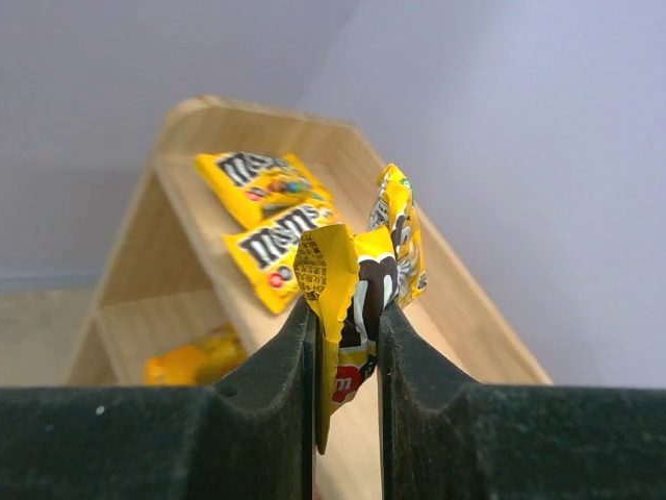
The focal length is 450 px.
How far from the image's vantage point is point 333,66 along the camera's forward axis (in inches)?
24.26

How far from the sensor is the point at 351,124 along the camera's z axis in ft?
1.517

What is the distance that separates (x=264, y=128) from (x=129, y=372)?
276mm

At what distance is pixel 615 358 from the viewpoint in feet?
1.226

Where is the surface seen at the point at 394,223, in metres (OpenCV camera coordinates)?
(0.020, -0.008, 0.143)

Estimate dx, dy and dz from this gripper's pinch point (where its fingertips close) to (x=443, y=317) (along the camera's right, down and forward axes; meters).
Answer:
(0.093, 0.042, 0.245)

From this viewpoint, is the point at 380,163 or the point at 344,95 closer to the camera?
the point at 380,163

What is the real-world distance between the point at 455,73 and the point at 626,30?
0.163 meters

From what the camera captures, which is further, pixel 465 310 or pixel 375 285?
pixel 465 310

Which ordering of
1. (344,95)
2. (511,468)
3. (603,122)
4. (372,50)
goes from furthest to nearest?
1. (344,95)
2. (372,50)
3. (603,122)
4. (511,468)

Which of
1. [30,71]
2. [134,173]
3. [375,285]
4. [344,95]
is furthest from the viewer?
[134,173]

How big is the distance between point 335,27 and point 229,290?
0.445 metres

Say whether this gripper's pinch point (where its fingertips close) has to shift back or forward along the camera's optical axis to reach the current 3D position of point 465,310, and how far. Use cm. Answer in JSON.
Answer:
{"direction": "forward", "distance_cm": 23.2}

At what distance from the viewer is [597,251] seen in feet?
1.249

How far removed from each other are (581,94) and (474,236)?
16.3cm

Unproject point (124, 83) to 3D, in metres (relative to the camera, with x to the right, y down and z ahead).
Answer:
(-0.244, -0.194, 0.541)

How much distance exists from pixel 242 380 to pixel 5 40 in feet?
1.741

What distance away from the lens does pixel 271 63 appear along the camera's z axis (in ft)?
1.983

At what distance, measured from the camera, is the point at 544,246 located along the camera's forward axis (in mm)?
413

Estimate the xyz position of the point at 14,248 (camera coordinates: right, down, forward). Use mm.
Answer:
(-445, -2, 647)

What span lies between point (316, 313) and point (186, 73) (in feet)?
1.745

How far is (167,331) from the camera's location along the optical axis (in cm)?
50.9

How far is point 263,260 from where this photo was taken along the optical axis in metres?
0.321

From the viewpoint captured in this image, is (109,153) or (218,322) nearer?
(218,322)

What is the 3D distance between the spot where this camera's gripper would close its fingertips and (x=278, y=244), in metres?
0.194

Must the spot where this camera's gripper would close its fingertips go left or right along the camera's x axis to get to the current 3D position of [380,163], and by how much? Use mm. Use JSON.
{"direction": "right", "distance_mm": 41}

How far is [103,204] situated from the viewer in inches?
26.10
